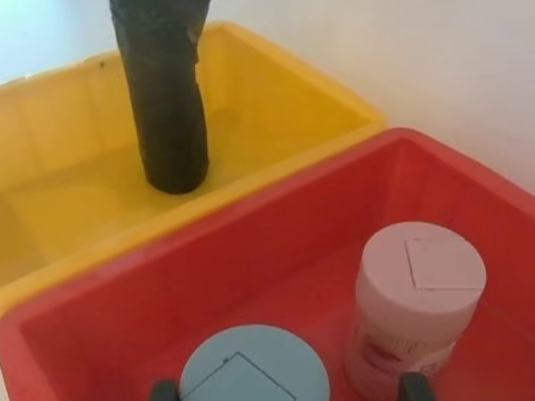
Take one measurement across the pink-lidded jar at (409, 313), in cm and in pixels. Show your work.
Actual size ≈ 4.5 cm
Edges: (355, 302), (467, 326)
Size in pixels = √((467 − 355)² + (326 − 302)²) = 115 px
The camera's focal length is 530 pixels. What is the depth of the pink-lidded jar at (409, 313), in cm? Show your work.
Depth = focal length × actual size ÷ size in pixels = 530 × 4.5 ÷ 115 = 20.7 cm
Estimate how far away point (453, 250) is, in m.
0.215
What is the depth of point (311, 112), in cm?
34.4
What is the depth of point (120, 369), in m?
0.259
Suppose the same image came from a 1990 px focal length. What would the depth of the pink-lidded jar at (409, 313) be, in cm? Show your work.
Depth = focal length × actual size ÷ size in pixels = 1990 × 4.5 ÷ 115 = 77.9 cm
